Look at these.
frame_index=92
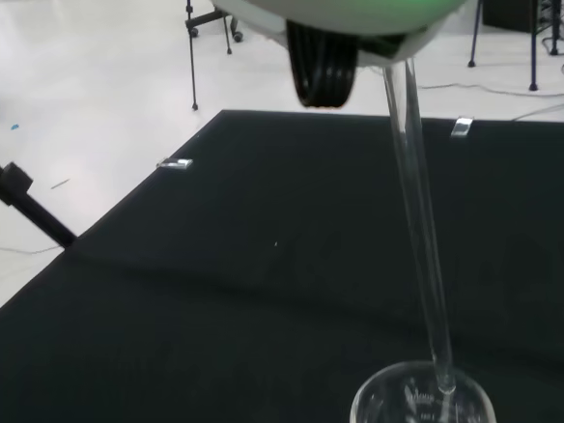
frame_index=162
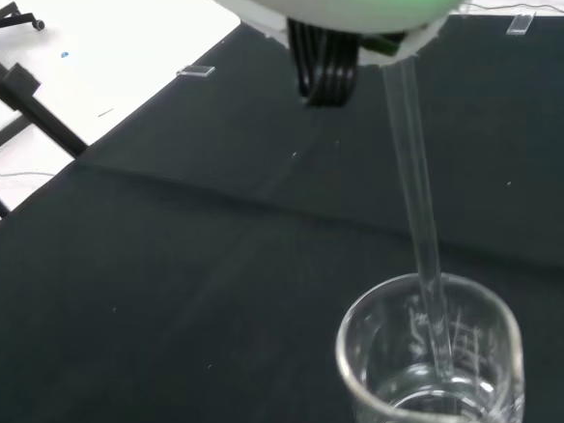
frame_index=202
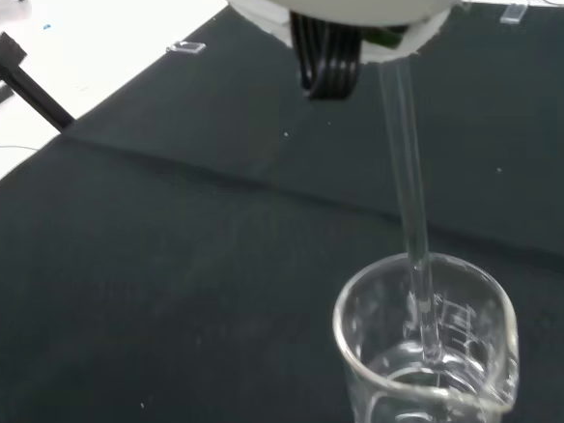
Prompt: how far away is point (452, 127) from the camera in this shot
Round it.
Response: approximately 19 in

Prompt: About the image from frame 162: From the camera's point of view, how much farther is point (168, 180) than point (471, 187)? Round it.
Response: approximately 4 in

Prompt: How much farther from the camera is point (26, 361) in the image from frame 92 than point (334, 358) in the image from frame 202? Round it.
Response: 7 in

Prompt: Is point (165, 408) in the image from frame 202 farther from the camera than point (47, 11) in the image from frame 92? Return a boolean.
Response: false

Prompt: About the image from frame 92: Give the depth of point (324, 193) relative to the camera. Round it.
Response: approximately 25 in

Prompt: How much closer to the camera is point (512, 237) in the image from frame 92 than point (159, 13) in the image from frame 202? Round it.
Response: 87 in

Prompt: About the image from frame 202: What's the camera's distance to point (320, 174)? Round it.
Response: approximately 18 in

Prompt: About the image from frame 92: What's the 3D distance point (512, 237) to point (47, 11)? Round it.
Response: approximately 196 in

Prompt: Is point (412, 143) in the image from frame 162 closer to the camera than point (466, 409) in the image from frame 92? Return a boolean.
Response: false

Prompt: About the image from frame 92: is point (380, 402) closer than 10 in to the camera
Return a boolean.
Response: false

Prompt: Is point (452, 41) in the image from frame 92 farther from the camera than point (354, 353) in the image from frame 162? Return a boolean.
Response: true

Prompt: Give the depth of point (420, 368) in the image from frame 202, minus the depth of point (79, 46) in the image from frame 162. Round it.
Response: -105 in

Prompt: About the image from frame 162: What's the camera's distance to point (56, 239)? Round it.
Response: approximately 20 in

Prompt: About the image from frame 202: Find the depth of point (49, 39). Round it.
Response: approximately 107 in

